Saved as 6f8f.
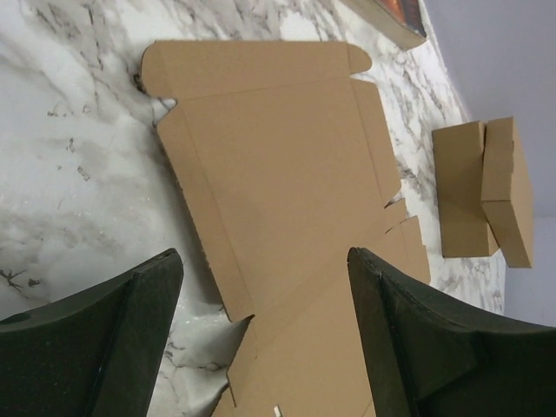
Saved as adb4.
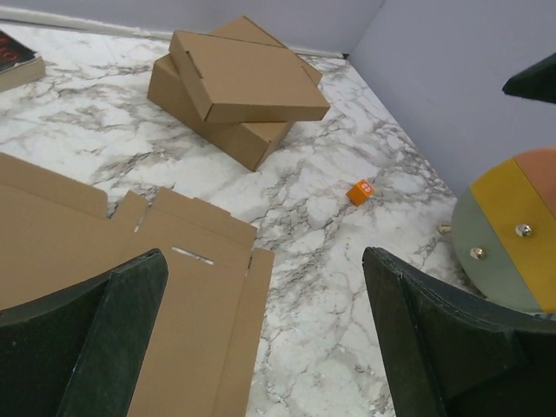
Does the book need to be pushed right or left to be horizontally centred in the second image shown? right
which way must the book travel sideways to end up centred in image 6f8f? left
